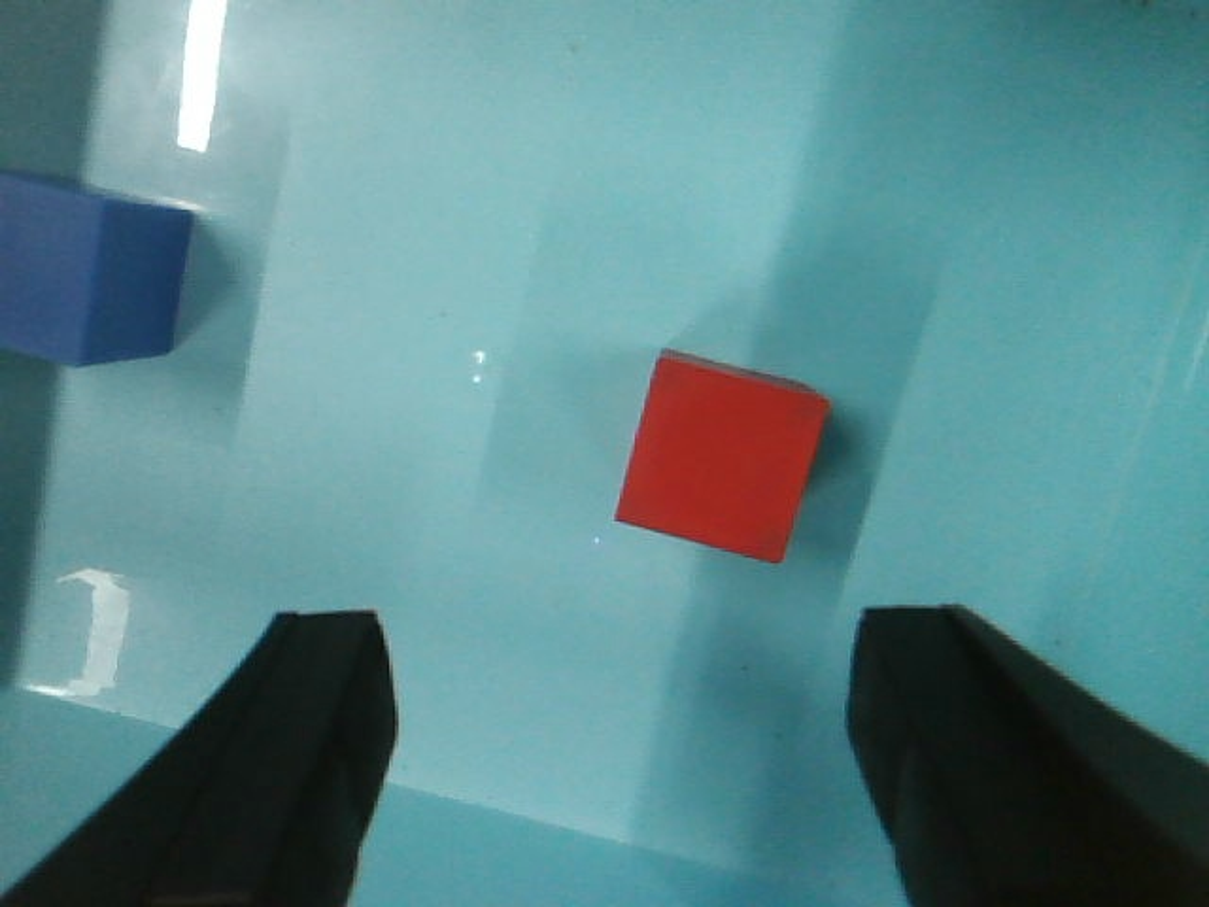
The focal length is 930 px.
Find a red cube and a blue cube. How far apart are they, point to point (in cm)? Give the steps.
Red cube: pixel (722, 460), depth ≈ 18.6 cm
Blue cube: pixel (85, 265), depth ≈ 19.6 cm
Gap in the image plane ≈ 13.7 cm
Depth gap = 19.6 - 18.6 = 1.0 cm
Total distance = √(gap in the image plane² + depth gap²) = √(13.7² + 1.0²) = 13.7 cm
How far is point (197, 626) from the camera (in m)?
0.240
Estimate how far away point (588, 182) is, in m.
0.221
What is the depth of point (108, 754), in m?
0.228
